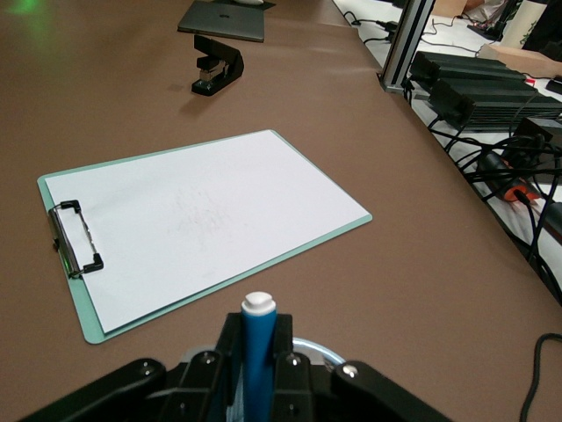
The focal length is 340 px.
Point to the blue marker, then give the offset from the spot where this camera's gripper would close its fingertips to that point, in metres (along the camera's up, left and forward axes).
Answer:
[259,346], offset (0.002, -0.001, -0.017)

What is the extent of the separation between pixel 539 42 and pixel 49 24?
4.602 feet

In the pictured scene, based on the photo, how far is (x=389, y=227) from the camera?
1.303 feet

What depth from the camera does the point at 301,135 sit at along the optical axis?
20.76 inches

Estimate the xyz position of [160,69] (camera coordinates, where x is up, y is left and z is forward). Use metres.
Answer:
(0.266, 0.229, 0.630)

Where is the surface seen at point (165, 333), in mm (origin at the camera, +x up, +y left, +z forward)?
(-93, 91, 261)

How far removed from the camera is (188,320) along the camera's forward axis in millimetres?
272

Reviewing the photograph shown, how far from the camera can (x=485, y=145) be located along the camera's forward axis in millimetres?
517

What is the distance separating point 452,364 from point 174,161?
14.38 inches

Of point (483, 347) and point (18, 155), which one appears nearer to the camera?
point (483, 347)

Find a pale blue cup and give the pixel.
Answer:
(324, 351)

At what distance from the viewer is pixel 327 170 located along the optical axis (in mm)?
464

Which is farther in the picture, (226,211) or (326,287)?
(226,211)

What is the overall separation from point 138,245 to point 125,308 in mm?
67

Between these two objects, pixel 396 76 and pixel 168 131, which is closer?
pixel 168 131

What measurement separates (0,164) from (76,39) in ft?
1.442

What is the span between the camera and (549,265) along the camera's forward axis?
40.5cm

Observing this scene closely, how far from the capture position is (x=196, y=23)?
0.861 meters

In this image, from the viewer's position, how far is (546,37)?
1.094 metres
